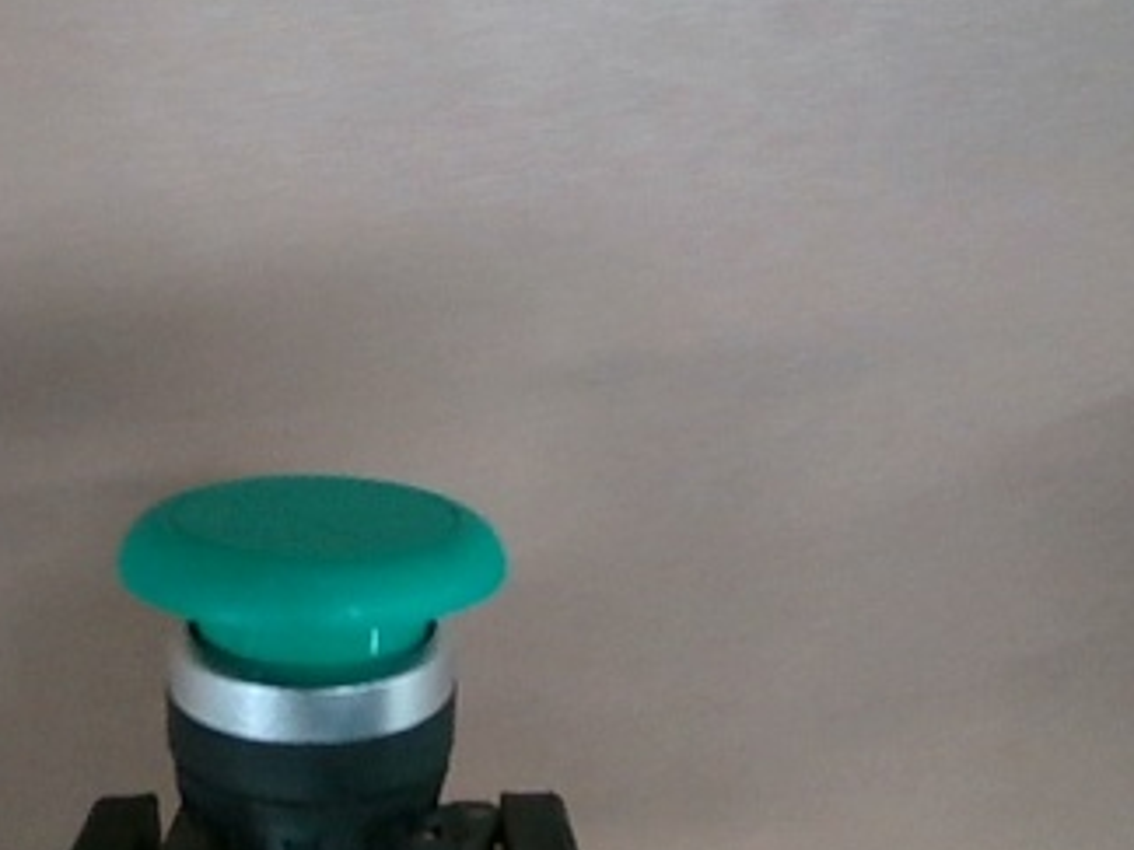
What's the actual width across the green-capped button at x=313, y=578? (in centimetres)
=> Around 3.7 cm
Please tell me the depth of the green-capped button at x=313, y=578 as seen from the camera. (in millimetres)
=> Around 128 mm
